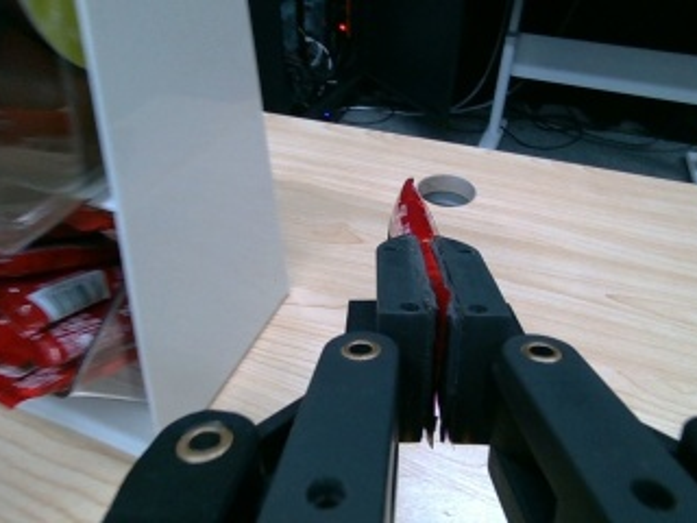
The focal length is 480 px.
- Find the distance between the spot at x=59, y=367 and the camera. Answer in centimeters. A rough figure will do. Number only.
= 17
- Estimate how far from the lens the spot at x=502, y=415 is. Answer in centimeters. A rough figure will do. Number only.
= 8
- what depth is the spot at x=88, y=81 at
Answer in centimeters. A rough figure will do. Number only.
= 15
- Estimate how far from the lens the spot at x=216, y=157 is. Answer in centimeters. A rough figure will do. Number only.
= 21
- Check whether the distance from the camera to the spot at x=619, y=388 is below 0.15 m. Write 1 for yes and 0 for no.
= 0
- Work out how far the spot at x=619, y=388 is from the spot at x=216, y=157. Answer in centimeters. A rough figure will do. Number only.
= 24
